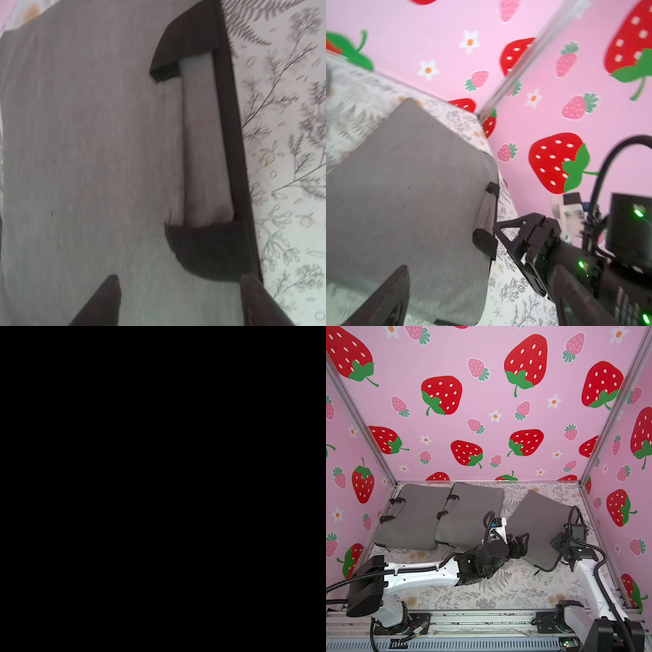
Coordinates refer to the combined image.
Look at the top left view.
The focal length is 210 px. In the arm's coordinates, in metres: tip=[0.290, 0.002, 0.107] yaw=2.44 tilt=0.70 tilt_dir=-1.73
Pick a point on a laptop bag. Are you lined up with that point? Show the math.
Laptop bag: at (85, 150)
Where the gripper would land if it went straight down: (211, 259)
Error right in the image ≈ -0.124 m
Error up in the image ≈ 0.083 m
Image right, in the arm's axes = (cos(yaw), sin(yaw)) = (cos(2.44), sin(2.44)) = (-0.764, 0.645)
Image up, in the arm's axes = (-sin(yaw), cos(yaw)) = (-0.645, -0.764)
Move = error right * image right + error up * image up = -0.124 * (-0.764, 0.645) + 0.083 * (-0.645, -0.764) = (0.041, -0.143) m
New position = tip + move = (0.290, 0.002) + (0.041, -0.143) = (0.331, -0.141) m
Distance to move = sqrt(0.041^2 + (-0.143)^2) = 0.149 m
Lined up (within 0.02 m)? 0.149 >= 0.02, so no
